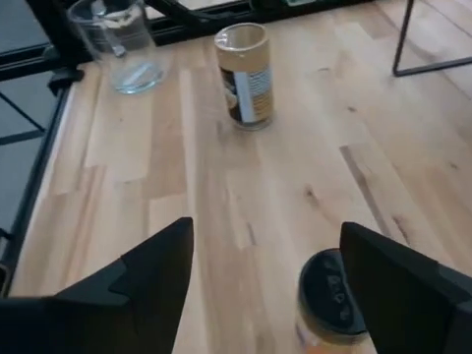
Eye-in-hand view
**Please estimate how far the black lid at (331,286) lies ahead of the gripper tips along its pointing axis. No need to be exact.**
The black lid at (331,286) is 4 cm ahead.

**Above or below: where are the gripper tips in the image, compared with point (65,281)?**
In the image, the gripper tips are above point (65,281).

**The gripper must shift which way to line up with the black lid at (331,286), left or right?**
Right, I think.

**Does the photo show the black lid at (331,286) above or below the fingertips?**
The black lid at (331,286) appears below the fingertips in the photo.

